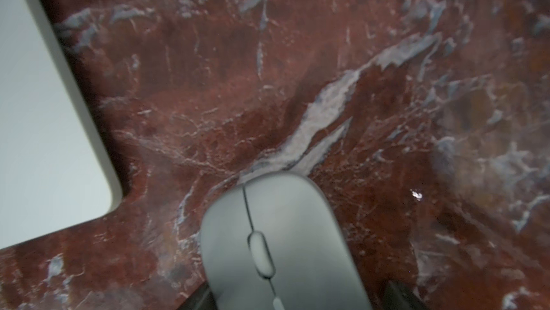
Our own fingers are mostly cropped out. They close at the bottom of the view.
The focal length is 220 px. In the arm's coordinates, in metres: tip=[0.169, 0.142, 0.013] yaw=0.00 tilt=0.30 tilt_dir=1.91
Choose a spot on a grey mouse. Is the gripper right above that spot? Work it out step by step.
Grey mouse: at (287, 287)
Where the gripper would land: (302, 292)
Gap right in the picture: about -0.004 m
Gap up in the picture: about 0.009 m
Picture right, in the arm's axes = (cos(yaw), sin(yaw)) = (cos(0.00), sin(0.00)) = (1.000, 0.000)
Picture up, in the arm's axes = (-sin(yaw), cos(yaw)) = (0.000, 1.000)
Move = gap right * picture right + gap up * picture up = -0.004 * (1.000, 0.000) + 0.009 * (0.000, 1.000) = (-0.004, 0.009) m
New position = tip + move = (0.169, 0.142) + (-0.004, 0.009) = (0.165, 0.151) m
Length of the move = sqrt((-0.004)^2 + 0.009^2) = 0.010 m
Lined up (within 0.02 m)? 0.010 < 0.02, so yes
